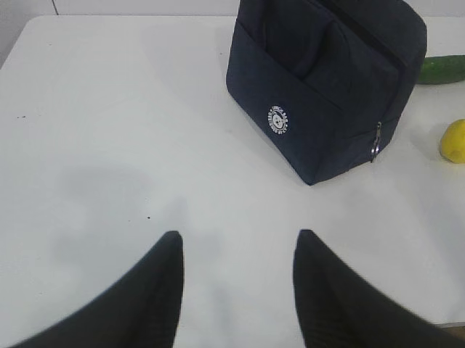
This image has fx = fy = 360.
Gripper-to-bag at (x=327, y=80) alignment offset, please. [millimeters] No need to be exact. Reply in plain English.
Jog 90 mm to the right and 24 mm up.
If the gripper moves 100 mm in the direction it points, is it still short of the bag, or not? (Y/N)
Y
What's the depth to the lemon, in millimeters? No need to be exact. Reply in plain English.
I'd estimate 464 mm.
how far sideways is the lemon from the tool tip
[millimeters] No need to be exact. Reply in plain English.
About 279 mm to the right, I think.
